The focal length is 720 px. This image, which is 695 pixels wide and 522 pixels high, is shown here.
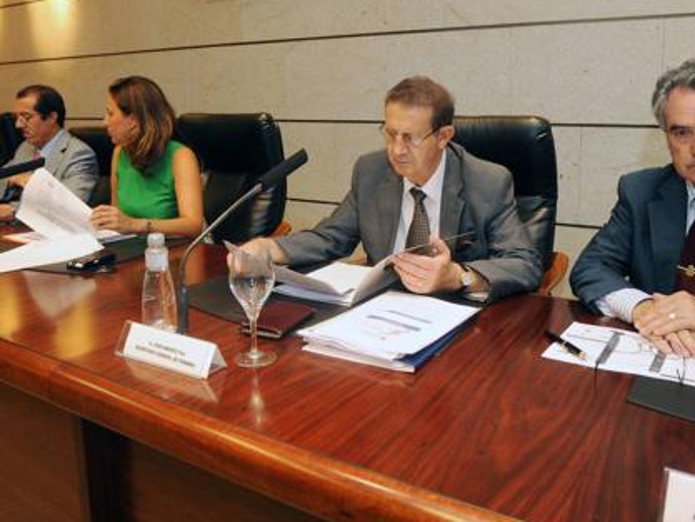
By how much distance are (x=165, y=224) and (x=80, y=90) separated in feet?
8.60

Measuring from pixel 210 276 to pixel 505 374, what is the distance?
0.84m

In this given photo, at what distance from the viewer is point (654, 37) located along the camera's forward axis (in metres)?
2.71

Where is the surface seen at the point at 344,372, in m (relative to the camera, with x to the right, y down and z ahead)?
(-0.01, 0.17, 1.12)

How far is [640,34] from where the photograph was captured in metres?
2.74

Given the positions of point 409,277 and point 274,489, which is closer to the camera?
point 274,489

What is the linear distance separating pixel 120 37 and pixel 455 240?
10.5ft

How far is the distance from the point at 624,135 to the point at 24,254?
2.21m

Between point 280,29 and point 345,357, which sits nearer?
point 345,357

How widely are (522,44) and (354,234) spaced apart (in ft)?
4.52

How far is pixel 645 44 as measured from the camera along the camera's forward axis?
2733 millimetres

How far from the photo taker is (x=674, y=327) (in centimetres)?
123

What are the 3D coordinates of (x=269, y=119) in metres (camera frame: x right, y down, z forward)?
(-0.29, -0.52, 2.60)

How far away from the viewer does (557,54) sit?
115 inches

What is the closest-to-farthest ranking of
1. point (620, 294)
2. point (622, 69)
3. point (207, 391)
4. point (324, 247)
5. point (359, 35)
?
point (207, 391)
point (620, 294)
point (324, 247)
point (622, 69)
point (359, 35)

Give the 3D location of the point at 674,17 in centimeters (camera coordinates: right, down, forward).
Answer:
(117, -88, 267)

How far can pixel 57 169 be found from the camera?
304 cm

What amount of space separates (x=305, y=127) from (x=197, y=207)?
1.15 meters

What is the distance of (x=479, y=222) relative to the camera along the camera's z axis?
191cm

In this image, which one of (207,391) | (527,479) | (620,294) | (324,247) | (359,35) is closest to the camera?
(527,479)

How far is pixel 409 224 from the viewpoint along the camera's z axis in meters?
2.01

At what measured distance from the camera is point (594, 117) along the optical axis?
289 cm

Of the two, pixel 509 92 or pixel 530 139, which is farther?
pixel 509 92
